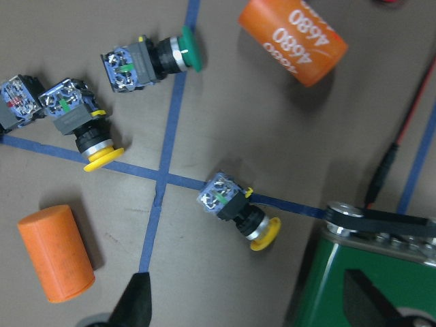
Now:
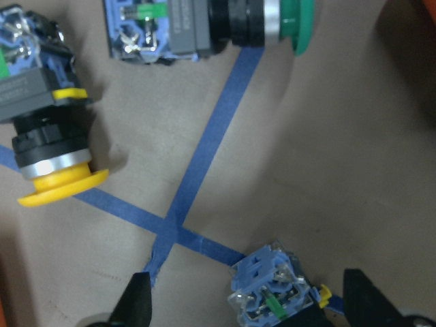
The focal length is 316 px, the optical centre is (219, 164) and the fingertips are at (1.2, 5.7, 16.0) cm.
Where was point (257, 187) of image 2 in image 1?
[201, 142]
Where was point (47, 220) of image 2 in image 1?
[96, 185]
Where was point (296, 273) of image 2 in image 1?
[228, 180]
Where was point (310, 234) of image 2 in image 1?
[237, 162]
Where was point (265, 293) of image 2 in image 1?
[214, 192]
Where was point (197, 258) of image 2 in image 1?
[181, 189]
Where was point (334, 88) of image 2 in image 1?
[226, 83]
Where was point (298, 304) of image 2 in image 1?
[231, 194]
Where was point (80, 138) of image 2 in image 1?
[106, 134]
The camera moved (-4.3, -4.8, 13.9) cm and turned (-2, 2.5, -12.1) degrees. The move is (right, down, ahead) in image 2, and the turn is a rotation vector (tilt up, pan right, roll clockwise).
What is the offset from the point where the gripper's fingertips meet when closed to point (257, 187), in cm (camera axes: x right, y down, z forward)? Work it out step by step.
In image 1: (201, 142)
Lens distortion: small
Without the rotation = (201, 142) rotated by (2, -2.5, 12.1) degrees = (193, 126)
Shift in x = 193 - 257 = -64 px
Pixels from centre = 193 - 219 = -26 px
Depth = (focal length · move right - pixels from centre · move ahead) / shift = (316 · (-4.3) - (-26) · 13.9) / (-64) = (-1358.8 - (-361.4)) / (-64) = -997.4 / (-64) = 15.6 cm
Right of the camera = (x - centre x) · depth / focal length = (257 - 219) · 15.6 / 316 = 1.9 cm
Down from the camera = (y - centre y) · depth / focal length = (187 - 164) · 15.6 / 316 = 1.1 cm
From the fingertips = (right, down, depth) - fingertips = (1.9, 1.1, 15.6) - (1.2, 5.7, 16.0) = (0.7, -4.6, -0.4) cm
Would the fingertips close on that exact spot? no
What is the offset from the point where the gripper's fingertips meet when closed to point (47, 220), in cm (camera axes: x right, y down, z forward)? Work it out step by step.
In image 1: (96, 185)
Lens distortion: small
Without the rotation = (96, 185) rotated by (2, -2.5, 12.1) degrees = (79, 146)
Shift in y = 146 - 220 = -74 px
Pixels from centre = 146 - 164 = -18 px
Depth = (focal length · move down - pixels from centre · move ahead) / shift = (316 · (-4.8) - (-18) · 13.9) / (-74) = (-1516.8 - (-250.2)) / (-74) = -1266.6 / (-74) = 17.1 cm
Right of the camera = (x - centre x) · depth / focal length = (47 - 219) · 17.1 / 316 = -9.3 cm
Down from the camera = (y - centre y) · depth / focal length = (220 - 164) · 17.1 / 316 = 3.0 cm
From the fingertips = (right, down, depth) - fingertips = (-9.3, 3.0, 17.1) - (1.2, 5.7, 16.0) = (-10.5, -2.7, 1.1) cm
Would the fingertips close on that exact spot? no
